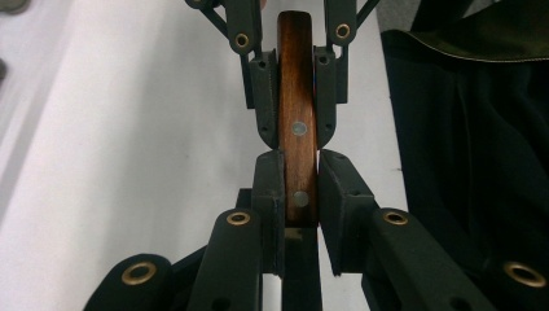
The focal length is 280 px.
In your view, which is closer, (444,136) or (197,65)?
(197,65)

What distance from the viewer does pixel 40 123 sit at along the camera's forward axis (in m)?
0.173

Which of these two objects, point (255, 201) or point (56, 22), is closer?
point (255, 201)

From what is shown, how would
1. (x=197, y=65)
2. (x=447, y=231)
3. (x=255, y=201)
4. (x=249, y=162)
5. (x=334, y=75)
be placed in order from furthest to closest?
1. (x=447, y=231)
2. (x=197, y=65)
3. (x=249, y=162)
4. (x=334, y=75)
5. (x=255, y=201)

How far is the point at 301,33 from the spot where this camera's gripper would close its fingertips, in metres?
0.057

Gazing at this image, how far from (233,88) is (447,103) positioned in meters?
0.209

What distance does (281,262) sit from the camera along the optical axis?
74mm

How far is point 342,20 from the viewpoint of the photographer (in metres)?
0.099

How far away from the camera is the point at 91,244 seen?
5.88 inches

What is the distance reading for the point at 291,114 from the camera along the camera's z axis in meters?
0.107

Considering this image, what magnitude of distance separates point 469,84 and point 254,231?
295 mm

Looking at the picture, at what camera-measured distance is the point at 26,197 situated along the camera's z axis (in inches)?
6.18

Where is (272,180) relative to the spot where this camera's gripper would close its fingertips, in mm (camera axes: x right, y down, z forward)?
(-11, 1, -34)

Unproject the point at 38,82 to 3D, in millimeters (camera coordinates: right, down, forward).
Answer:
(-156, -48, 184)

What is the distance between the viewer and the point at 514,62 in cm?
25.8

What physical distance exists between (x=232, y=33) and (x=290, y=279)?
0.088 meters

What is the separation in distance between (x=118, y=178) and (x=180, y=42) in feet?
0.339

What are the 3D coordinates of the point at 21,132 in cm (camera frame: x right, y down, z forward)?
(-15.5, -1.4, 17.1)

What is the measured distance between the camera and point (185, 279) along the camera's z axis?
6.3 centimetres

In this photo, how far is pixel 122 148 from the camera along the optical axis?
169 mm

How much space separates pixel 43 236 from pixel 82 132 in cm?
6.2

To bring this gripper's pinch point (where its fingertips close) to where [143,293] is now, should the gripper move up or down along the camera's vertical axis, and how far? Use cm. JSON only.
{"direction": "down", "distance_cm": 1.9}

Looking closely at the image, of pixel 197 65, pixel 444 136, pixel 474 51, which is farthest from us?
pixel 474 51

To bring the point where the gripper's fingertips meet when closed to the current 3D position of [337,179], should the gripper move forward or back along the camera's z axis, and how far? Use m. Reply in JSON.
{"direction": "back", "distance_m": 0.034}

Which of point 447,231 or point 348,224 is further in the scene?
point 447,231

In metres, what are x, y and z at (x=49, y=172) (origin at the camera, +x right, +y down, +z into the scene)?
(-0.131, 0.010, 0.162)

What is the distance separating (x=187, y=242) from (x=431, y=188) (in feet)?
0.668
